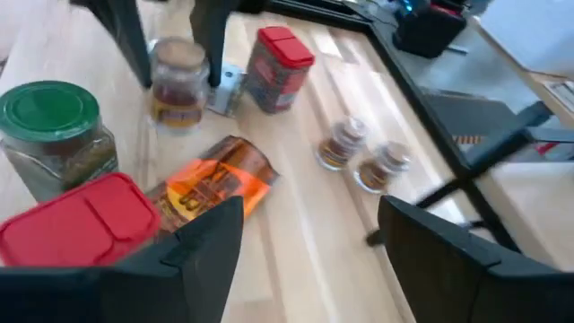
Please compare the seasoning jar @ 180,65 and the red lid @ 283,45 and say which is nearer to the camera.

the seasoning jar

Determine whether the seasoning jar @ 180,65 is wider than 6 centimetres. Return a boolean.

false

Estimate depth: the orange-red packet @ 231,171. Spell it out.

twenty-seven centimetres

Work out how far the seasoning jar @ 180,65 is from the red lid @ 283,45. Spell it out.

seventeen centimetres

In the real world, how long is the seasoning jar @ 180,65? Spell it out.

six centimetres

